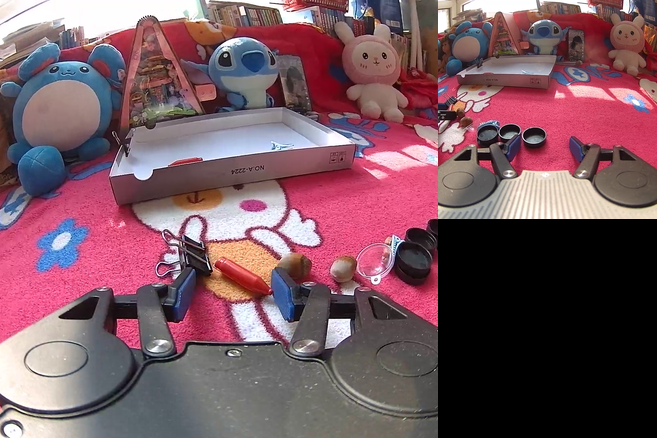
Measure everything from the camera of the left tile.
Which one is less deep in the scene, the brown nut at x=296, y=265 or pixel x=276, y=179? the brown nut at x=296, y=265
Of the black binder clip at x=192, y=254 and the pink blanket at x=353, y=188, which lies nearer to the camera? the black binder clip
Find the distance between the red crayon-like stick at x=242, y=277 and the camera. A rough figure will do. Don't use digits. sixteen centimetres
